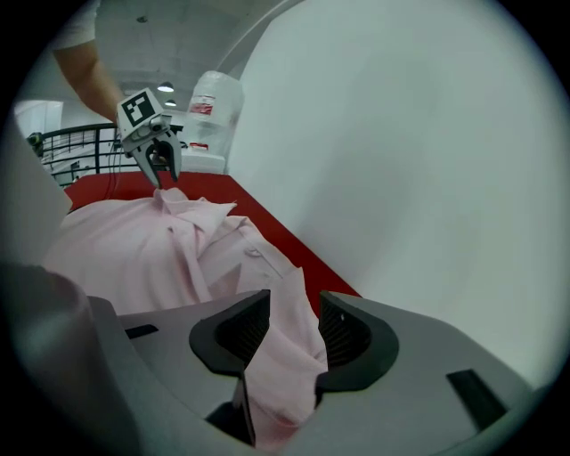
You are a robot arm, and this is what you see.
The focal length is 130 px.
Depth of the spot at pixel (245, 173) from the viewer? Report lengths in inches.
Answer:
23 in.
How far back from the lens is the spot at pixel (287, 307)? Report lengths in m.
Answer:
Its depth is about 0.18 m.
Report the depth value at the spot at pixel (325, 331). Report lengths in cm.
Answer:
That's 9 cm.
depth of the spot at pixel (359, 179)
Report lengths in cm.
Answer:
That's 26 cm.
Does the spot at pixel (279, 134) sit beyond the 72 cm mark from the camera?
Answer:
No.
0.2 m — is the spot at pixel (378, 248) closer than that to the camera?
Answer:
No.
